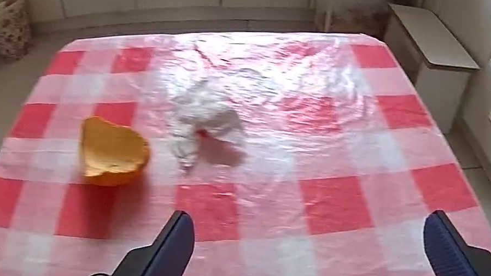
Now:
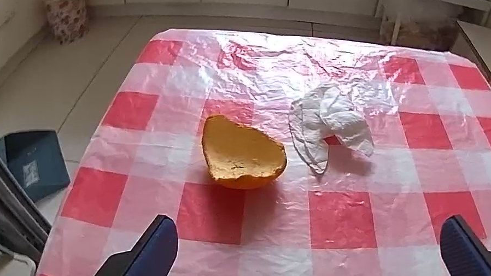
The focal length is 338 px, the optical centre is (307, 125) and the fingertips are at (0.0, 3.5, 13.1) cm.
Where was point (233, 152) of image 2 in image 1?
[107, 151]
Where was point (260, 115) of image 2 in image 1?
[141, 114]
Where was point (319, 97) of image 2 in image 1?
[198, 90]
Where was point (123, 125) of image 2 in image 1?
[25, 135]
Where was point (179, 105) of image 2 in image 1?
[73, 112]
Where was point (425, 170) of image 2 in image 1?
[305, 156]
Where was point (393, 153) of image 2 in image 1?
[271, 141]
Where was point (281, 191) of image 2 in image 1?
[150, 186]
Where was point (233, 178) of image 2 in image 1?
[96, 175]
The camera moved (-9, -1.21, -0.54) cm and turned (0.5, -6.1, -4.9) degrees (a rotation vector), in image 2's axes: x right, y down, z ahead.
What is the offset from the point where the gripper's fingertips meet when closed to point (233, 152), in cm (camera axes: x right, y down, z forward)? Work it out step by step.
Match in image 1: (107, 151)
Lens distortion: too large to triangulate
Estimated depth ≈ 29.3 cm
Right of the camera = (x - centre x) · depth / focal length = (233 - 307) · 29.3 / 338 = -6.4 cm
Down from the camera = (y - centre y) · depth / focal length = (152 - 125) · 29.3 / 338 = 2.3 cm
From the fingertips = (right, down, depth) - fingertips = (-6.4, 2.3, 29.3) - (0.0, 3.5, 13.1) = (-6.4, -1.2, 16.2) cm
Is that point where the fingertips would close? no
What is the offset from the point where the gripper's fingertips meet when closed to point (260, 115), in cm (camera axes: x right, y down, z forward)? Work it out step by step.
Match in image 1: (141, 114)
Lens distortion: too large to triangulate
Estimated depth ≈ 35.4 cm
Right of the camera = (x - centre x) · depth / focal length = (260 - 307) · 35.4 / 338 = -4.9 cm
Down from the camera = (y - centre y) · depth / focal length = (115 - 125) · 35.4 / 338 = -1.0 cm
From the fingertips = (right, down, depth) - fingertips = (-4.9, -1.0, 35.4) - (0.0, 3.5, 13.1) = (-4.9, -4.5, 22.3) cm
Is that point where the fingertips would close? no
